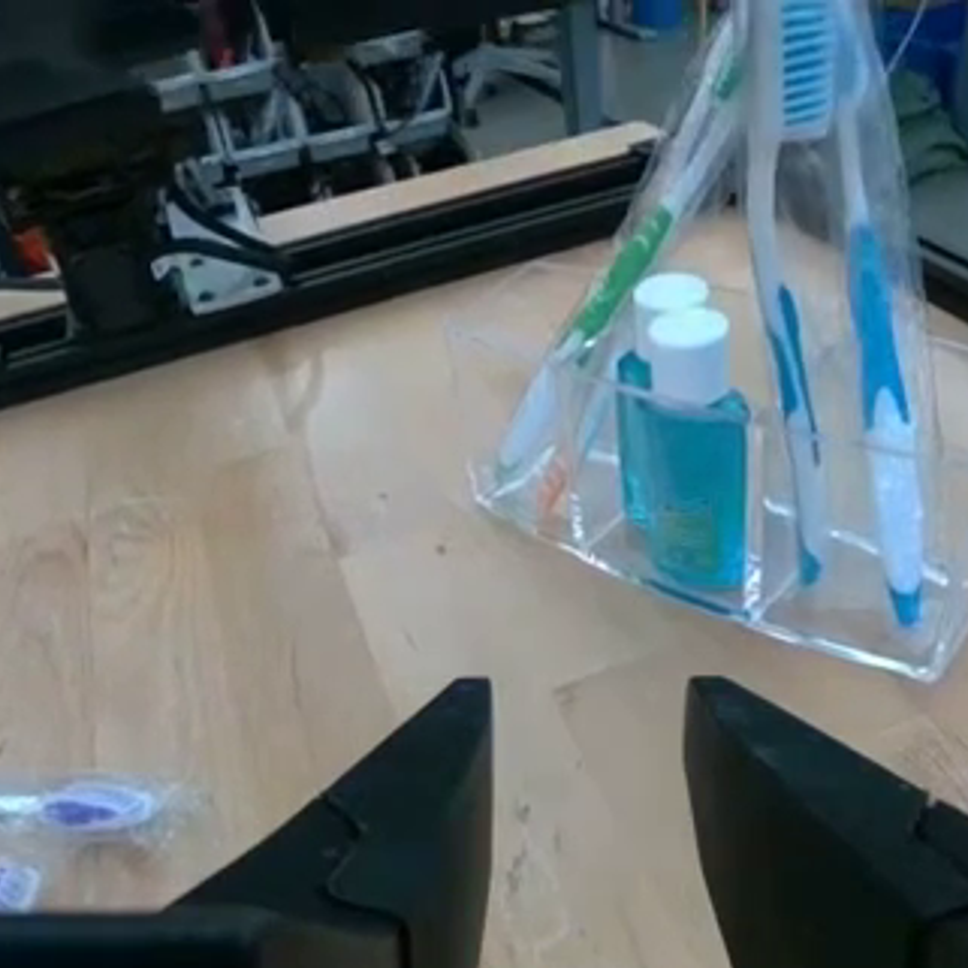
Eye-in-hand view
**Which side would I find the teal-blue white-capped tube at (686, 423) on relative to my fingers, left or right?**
Right

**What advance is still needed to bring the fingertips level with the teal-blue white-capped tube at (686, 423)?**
181 mm

